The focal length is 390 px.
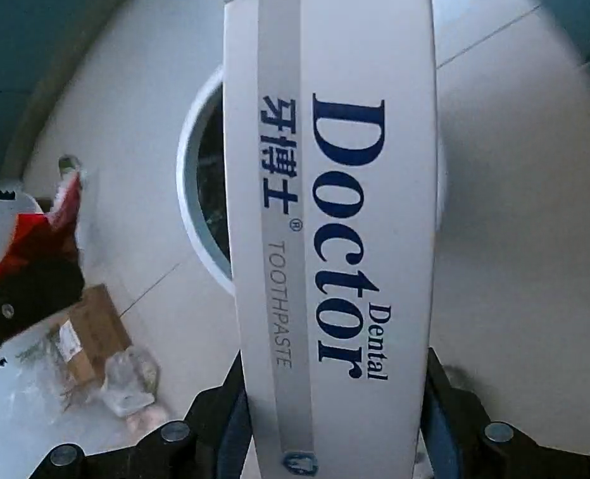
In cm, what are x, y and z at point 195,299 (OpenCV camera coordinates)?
(-18.1, 10.7, 68.6)

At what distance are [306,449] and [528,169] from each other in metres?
0.447

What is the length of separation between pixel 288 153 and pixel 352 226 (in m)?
0.019

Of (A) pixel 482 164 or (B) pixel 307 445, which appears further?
(A) pixel 482 164

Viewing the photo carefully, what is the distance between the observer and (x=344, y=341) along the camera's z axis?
79 mm

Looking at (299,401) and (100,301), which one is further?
(100,301)

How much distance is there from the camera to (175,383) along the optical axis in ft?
2.535

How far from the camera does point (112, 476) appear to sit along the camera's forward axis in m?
0.063

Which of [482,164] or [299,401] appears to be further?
[482,164]

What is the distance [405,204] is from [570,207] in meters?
0.447

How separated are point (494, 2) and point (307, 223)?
0.488 m

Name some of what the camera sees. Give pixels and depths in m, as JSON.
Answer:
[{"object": "wrapper", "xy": [29, 239], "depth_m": 0.112}]

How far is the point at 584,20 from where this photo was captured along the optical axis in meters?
0.285

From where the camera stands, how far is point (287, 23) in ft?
0.236

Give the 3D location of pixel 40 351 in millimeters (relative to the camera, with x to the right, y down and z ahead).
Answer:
(-616, 256, 763)

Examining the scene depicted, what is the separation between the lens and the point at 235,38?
75 mm

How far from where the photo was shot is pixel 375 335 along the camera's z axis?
77mm

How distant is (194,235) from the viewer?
32.6cm
